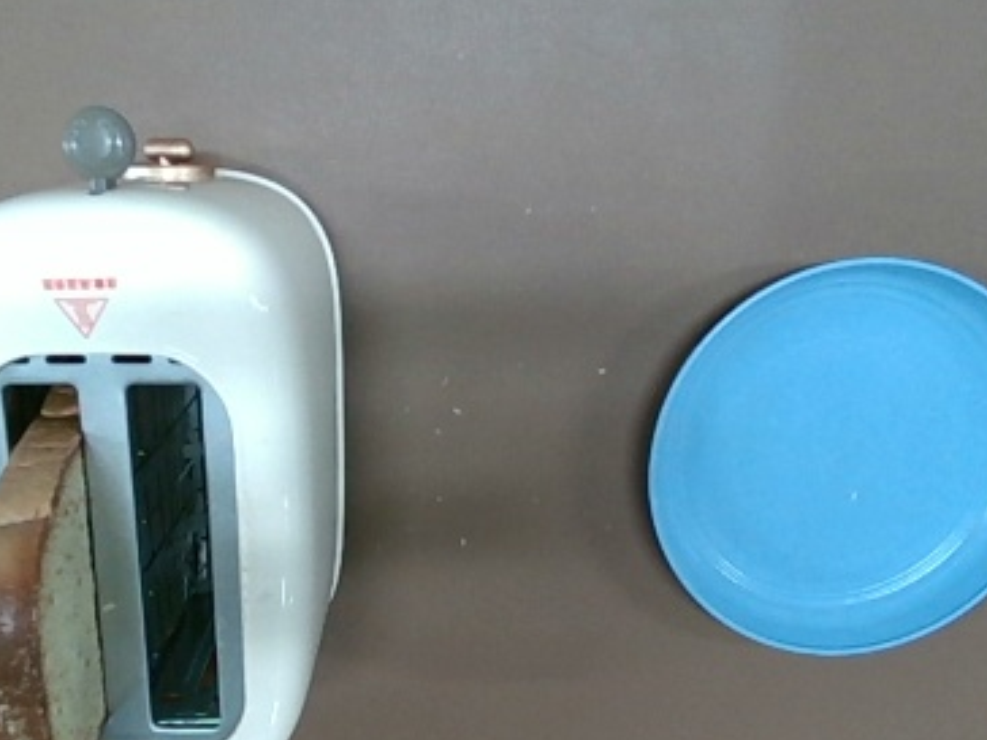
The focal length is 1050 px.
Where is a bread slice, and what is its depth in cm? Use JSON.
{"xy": [33, 570], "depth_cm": 30.0}
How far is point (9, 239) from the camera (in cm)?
33.6
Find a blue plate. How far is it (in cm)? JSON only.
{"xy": [858, 435], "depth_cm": 51.6}
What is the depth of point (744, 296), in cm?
50.3
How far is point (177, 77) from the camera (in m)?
0.477
